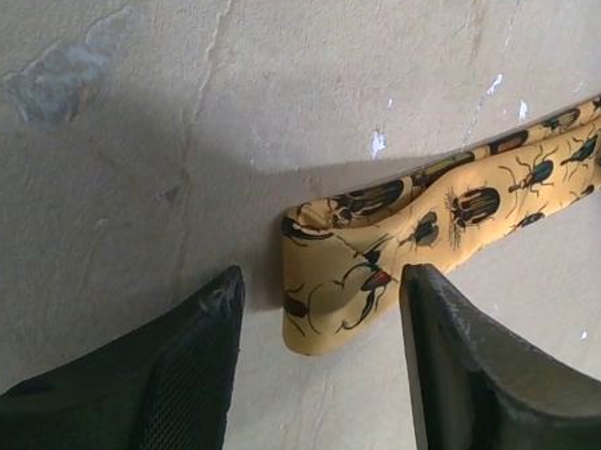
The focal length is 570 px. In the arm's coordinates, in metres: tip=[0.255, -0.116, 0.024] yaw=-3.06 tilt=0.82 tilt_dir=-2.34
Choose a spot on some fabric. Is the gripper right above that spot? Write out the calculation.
Fabric: at (423, 219)
Spot straight below the gripper: (318, 268)
Error right in the picture ≈ 0.041 m
Error up in the picture ≈ 0.003 m
Picture right, in the arm's axes = (cos(yaw), sin(yaw)) = (cos(-3.06), sin(-3.06)) = (-0.997, -0.082)
Picture up, in the arm's axes = (-sin(yaw), cos(yaw)) = (0.082, -0.997)
Move = error right × picture right + error up × picture up = 0.041 × (-0.997, -0.082) + 0.003 × (0.082, -0.997) = (-0.041, -0.006) m
Target = tip + move = (0.255, -0.116) + (-0.041, -0.006) = (0.214, -0.122) m
Distance to move = √((-0.041)² + (-0.006)²) = 0.041 m
Lined up (within 0.02 m)? 0.041 ≥ 0.02, so no
